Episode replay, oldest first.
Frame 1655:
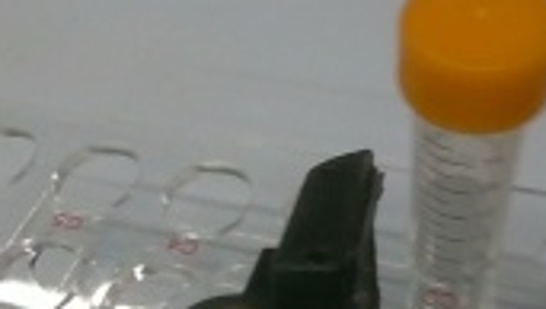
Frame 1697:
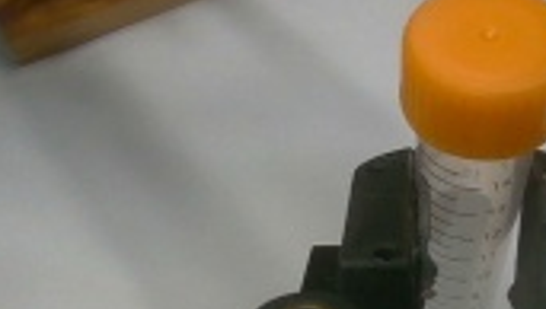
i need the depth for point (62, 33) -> 355 mm
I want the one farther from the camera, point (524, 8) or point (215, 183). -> point (215, 183)
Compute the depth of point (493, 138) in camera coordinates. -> 67 mm
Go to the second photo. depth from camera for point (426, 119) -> 69 mm
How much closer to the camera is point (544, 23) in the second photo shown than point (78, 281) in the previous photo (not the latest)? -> 66 mm
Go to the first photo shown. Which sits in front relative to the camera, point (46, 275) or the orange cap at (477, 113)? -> the orange cap at (477, 113)
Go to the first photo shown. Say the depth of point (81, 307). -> 129 mm
